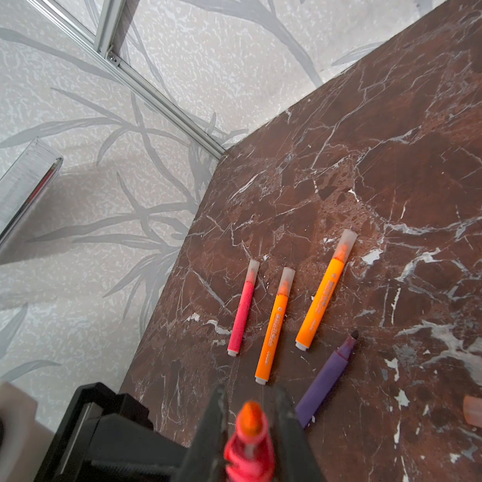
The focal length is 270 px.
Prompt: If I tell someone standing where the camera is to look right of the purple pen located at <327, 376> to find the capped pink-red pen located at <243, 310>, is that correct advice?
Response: no

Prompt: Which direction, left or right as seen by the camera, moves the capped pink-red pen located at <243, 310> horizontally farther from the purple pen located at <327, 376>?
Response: left

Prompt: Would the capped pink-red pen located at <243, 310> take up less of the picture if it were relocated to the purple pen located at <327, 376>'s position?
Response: no

